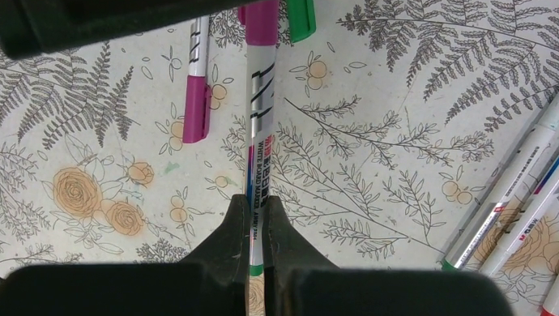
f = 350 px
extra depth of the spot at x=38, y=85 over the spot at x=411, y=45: 3.4 cm.
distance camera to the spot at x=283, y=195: 22.7 cm.
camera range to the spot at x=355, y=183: 21.9 cm.
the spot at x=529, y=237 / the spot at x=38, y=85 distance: 32.7 cm.
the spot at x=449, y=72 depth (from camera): 19.5 cm.
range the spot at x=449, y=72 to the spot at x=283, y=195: 11.9 cm.
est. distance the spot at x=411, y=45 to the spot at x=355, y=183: 8.4 cm.
